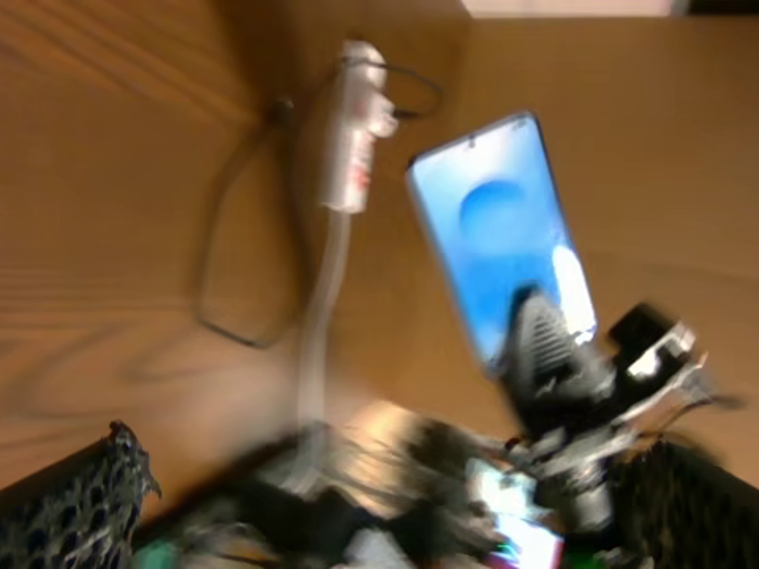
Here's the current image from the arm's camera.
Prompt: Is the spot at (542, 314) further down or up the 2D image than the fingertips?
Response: In the 2D image, the spot at (542, 314) appears further up.

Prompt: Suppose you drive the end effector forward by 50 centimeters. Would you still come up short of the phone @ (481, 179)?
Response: No

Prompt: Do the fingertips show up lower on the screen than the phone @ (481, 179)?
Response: Yes.

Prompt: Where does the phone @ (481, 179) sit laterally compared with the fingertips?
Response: Maybe 4.8 centimeters to the right.

